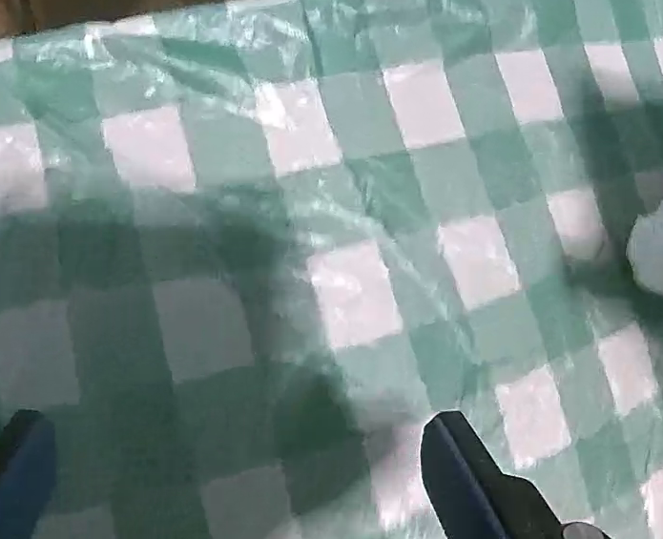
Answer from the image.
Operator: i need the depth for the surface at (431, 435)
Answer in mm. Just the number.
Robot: 114
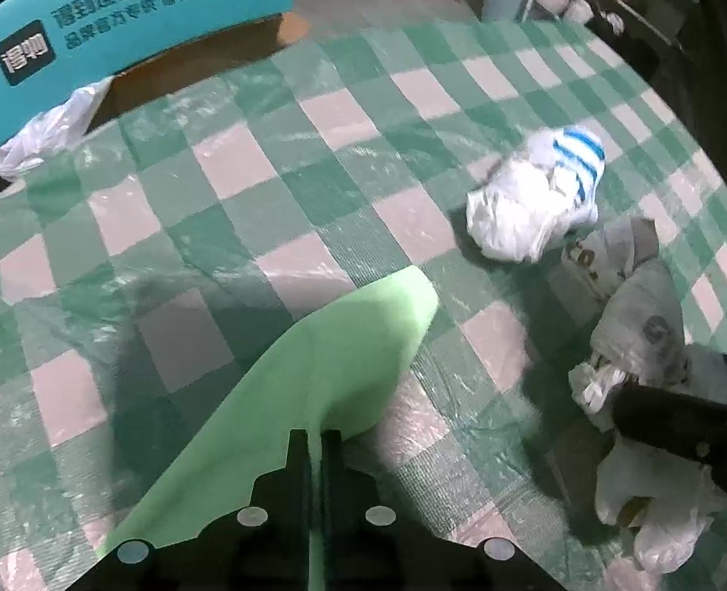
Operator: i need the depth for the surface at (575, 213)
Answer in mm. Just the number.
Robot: 158
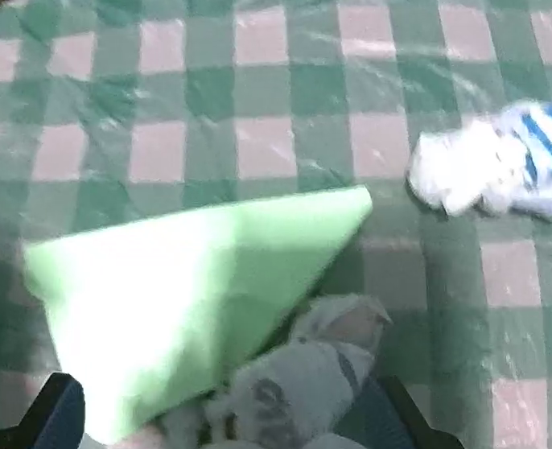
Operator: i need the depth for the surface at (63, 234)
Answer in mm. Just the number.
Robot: 239
